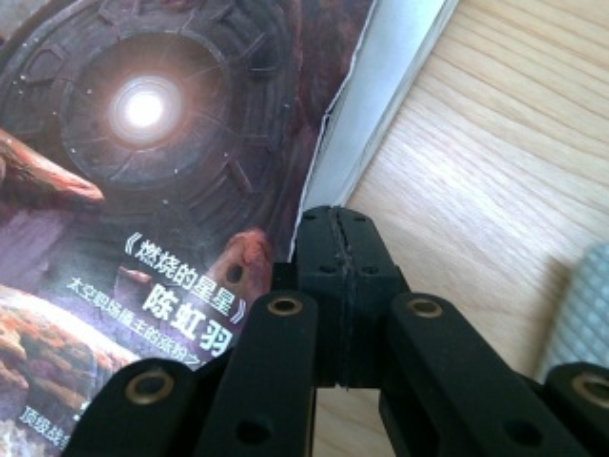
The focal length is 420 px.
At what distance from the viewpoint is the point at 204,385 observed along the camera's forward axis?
0.197ft

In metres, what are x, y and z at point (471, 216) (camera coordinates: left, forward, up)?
(-0.045, 0.111, 0.003)

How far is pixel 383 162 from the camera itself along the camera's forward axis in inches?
4.55

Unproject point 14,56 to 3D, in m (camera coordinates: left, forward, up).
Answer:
(0.088, 0.123, 0.052)

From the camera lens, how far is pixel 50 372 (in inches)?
4.16

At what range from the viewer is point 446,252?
11.0 centimetres

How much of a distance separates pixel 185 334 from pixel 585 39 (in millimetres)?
136

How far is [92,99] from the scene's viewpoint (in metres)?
0.118

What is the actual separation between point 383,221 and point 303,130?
0.107 feet

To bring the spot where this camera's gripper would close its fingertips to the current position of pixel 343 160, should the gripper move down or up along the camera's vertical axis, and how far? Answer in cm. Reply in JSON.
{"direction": "up", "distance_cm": 2.5}

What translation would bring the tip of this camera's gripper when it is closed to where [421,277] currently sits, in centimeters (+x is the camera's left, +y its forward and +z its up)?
(-2.4, -0.3, -0.6)

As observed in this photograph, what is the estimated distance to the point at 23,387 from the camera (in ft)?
0.347

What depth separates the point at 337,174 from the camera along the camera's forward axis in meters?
0.116

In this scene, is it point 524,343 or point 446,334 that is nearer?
point 446,334

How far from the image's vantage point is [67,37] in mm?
123

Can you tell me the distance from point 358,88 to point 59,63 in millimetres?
89

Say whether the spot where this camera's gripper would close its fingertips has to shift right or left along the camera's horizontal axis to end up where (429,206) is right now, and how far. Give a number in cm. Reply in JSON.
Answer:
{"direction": "right", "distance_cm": 2.7}

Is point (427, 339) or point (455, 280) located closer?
point (427, 339)

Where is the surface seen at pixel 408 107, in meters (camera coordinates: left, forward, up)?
(-0.029, 0.118, 0.034)

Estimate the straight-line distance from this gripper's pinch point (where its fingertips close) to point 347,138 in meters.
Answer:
0.033

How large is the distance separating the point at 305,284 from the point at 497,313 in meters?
0.060

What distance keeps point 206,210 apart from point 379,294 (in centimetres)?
5.5

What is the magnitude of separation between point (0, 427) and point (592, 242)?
0.526 ft

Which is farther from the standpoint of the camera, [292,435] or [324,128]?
[324,128]

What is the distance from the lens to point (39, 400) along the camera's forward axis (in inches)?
4.13
